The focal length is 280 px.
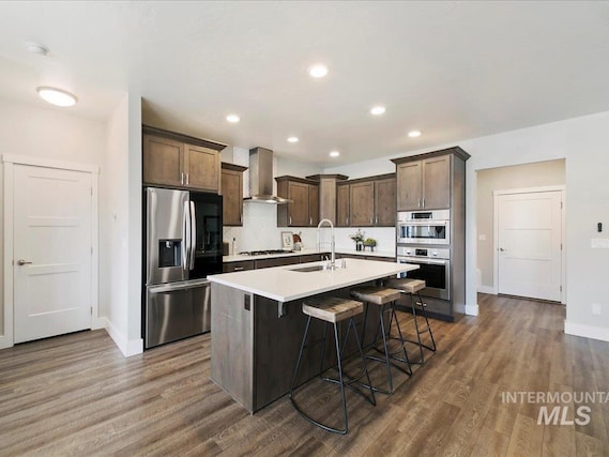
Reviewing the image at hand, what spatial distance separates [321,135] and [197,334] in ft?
10.9

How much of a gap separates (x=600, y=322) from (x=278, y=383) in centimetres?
412

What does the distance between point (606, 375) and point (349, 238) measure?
4120 mm

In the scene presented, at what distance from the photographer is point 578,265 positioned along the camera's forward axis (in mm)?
3813

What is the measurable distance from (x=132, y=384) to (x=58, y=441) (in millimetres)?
668

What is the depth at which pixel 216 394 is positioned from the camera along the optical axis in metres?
2.29

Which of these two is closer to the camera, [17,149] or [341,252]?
[17,149]

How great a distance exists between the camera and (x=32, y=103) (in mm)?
3151

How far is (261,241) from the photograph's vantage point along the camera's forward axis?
5452 millimetres

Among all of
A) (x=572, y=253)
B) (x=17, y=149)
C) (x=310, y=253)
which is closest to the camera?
(x=17, y=149)

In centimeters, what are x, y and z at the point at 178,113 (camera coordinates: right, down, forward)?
(-161, -145, 349)

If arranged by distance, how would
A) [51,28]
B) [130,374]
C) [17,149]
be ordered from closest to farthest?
[51,28], [130,374], [17,149]

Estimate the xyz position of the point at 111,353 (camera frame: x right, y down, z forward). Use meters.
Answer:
(-2.13, 1.38, 2.99)

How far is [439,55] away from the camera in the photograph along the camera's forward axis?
2.35 meters

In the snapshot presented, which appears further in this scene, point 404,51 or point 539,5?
point 404,51

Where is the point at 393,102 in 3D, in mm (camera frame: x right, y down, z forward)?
(991, -1428, 3236)

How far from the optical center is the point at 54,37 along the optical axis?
2.05 m

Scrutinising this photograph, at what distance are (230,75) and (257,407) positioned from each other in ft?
9.32

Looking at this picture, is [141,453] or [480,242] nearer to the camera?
[141,453]

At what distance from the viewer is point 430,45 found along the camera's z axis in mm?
2223

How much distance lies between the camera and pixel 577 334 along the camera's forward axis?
12.5ft

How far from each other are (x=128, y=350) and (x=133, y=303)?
1.62 ft

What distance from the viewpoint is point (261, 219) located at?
5471mm
